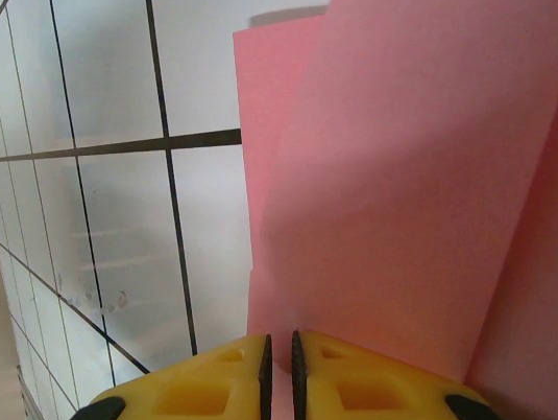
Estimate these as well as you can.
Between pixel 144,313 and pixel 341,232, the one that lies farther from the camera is pixel 144,313.
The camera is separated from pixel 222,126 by 108mm.
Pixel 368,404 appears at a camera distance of 71mm.
